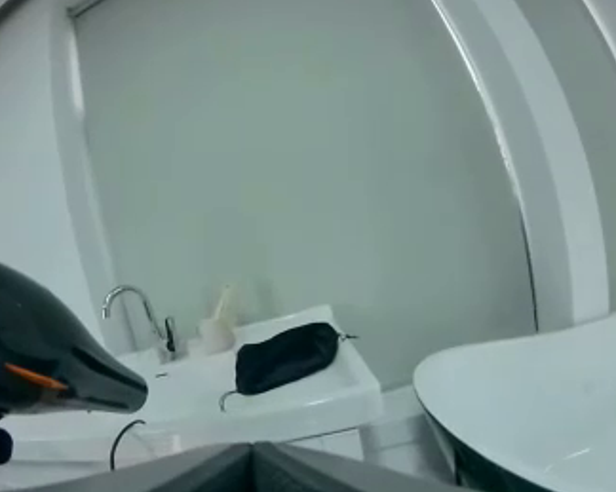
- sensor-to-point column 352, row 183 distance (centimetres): 100
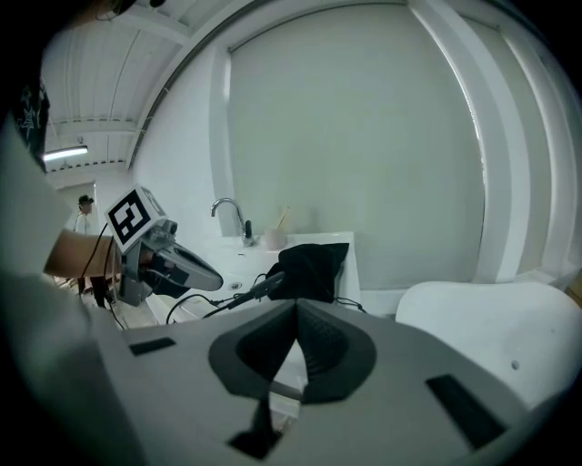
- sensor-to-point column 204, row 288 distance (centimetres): 17
